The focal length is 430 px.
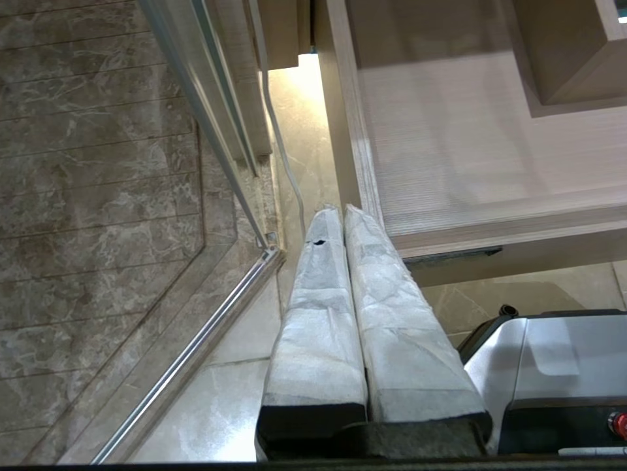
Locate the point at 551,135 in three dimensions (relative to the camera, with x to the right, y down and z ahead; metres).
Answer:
(0.289, -0.122, 0.527)

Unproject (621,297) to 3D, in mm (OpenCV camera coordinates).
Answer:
(520, 105, 729)

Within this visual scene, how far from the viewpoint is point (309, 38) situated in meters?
0.56

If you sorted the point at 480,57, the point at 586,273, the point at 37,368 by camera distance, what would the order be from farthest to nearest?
the point at 586,273
the point at 37,368
the point at 480,57

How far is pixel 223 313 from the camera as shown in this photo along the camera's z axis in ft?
2.20

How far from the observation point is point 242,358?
0.68 metres

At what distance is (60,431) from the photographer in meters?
0.63

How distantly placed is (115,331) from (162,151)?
0.32m

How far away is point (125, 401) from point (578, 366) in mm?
614

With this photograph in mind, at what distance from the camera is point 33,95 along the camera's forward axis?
2.561ft

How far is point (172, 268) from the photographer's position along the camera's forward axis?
2.308 feet

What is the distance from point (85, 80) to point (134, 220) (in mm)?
298

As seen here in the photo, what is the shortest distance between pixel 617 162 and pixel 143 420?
732mm

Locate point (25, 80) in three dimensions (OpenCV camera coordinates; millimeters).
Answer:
(-542, -290, 787)

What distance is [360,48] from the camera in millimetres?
546

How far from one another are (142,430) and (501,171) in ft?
2.05

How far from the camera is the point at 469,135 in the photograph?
52.3 cm

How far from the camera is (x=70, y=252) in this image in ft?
2.30

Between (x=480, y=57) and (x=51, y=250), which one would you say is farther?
(x=51, y=250)

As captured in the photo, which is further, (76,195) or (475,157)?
(76,195)

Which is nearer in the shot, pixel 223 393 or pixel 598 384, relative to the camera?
pixel 598 384

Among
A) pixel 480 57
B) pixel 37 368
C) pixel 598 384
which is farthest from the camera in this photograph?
pixel 37 368

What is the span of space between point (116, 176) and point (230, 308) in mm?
316
